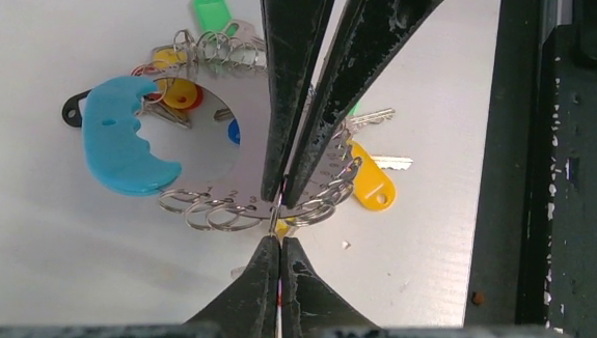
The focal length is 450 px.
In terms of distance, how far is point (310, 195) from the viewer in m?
0.173

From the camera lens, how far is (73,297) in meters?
0.233

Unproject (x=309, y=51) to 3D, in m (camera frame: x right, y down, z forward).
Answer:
(0.003, -0.031, 0.119)

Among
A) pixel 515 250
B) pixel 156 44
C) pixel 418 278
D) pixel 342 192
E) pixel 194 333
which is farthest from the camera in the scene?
pixel 156 44

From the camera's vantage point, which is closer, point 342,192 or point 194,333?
point 194,333

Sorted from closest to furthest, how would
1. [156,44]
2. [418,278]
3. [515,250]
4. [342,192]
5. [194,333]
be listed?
[194,333], [342,192], [418,278], [515,250], [156,44]

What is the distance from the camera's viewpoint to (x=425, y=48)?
1.037 feet

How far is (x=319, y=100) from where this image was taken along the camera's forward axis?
130 millimetres

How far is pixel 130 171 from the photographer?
0.179 meters

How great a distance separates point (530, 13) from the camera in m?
0.349

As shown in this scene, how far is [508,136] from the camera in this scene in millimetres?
297

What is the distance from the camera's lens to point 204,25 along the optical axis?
1.047ft

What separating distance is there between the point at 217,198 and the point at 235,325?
9.9cm

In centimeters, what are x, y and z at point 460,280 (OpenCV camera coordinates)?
(8.8, 6.1, 24.3)

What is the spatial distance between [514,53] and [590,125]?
2.99 inches

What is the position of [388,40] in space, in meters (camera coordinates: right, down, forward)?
(0.022, -0.032, 0.114)

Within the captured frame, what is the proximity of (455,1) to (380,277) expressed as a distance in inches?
8.49

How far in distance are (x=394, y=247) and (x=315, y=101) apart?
144mm

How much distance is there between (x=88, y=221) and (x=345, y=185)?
159mm

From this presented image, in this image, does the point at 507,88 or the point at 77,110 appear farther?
the point at 507,88

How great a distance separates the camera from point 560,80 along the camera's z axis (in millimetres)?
302

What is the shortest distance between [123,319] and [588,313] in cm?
24.6
